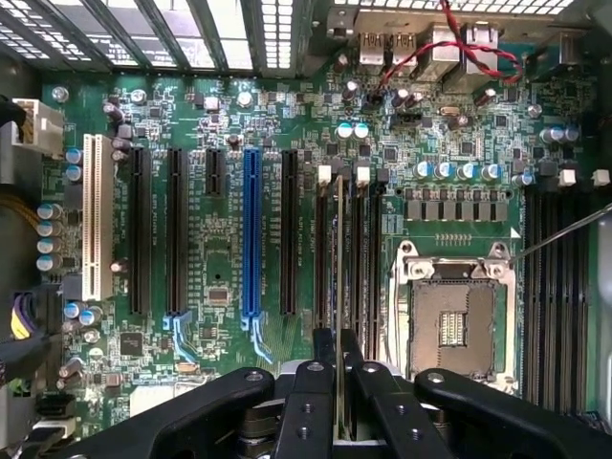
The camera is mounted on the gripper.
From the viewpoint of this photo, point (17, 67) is 19.3 cm away.
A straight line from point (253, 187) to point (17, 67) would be 13.7 cm long.
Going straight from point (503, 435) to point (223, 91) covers 20.0 cm.
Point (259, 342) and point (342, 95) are 14.6 cm apart.
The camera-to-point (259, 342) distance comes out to 20.3 cm.
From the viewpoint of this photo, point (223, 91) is 21.1 cm away.
